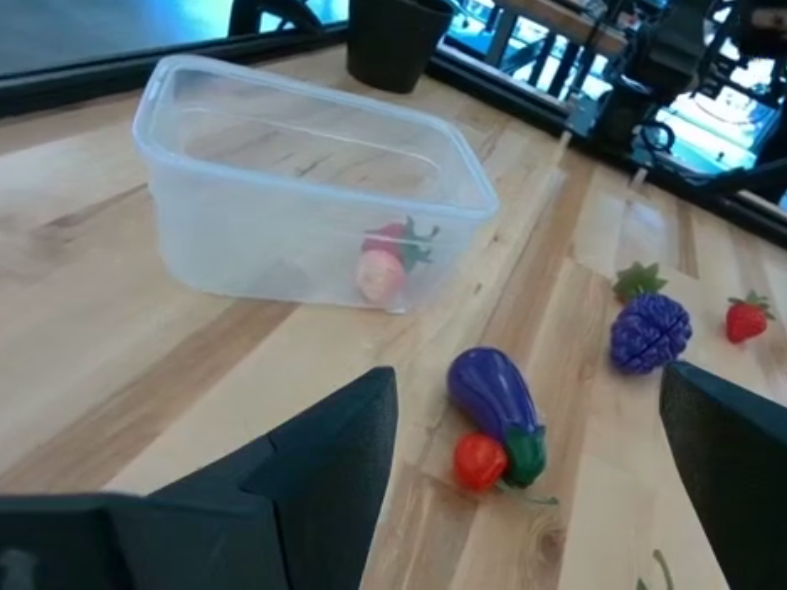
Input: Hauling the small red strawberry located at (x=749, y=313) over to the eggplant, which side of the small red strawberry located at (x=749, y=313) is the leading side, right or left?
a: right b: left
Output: b: left
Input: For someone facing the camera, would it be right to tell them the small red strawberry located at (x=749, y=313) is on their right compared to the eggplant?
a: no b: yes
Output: a: no
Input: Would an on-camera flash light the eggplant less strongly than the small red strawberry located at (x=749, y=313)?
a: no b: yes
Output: a: no
